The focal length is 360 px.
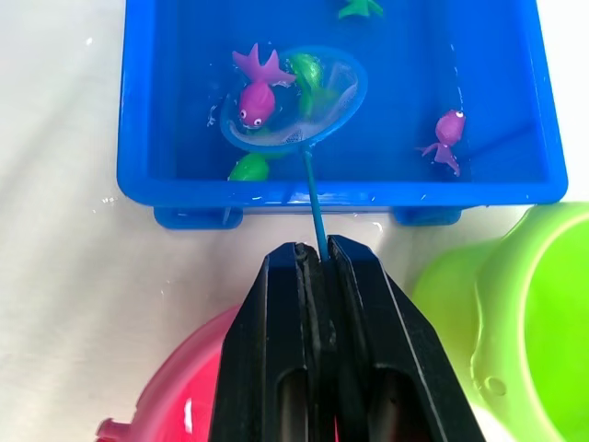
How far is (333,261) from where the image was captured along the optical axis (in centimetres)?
8.0

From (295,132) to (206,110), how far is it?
0.06 metres

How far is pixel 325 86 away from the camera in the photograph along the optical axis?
0.18 meters

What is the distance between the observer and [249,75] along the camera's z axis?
0.643 ft

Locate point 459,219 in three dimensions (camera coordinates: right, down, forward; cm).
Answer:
(10.4, 0.1, 22.7)

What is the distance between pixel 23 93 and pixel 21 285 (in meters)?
0.10

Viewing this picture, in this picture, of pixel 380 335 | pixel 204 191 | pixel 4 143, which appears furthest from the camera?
pixel 4 143

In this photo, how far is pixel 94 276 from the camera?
0.19 metres

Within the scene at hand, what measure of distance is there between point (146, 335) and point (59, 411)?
2.08 inches

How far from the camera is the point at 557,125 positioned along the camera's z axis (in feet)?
0.57

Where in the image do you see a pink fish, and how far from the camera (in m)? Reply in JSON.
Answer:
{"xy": [253, 97], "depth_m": 0.181}

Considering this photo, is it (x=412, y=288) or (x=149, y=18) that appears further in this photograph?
(x=412, y=288)

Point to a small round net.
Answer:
(294, 97)

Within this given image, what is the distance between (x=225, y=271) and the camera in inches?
7.85

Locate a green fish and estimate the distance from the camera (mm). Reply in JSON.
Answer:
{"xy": [308, 75], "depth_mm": 185}

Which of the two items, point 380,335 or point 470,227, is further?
point 470,227

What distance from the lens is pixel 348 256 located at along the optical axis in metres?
0.07

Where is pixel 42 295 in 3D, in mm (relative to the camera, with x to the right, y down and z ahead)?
(-129, 39, 183)

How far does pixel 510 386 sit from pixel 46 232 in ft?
0.73

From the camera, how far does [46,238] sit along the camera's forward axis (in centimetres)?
18.7
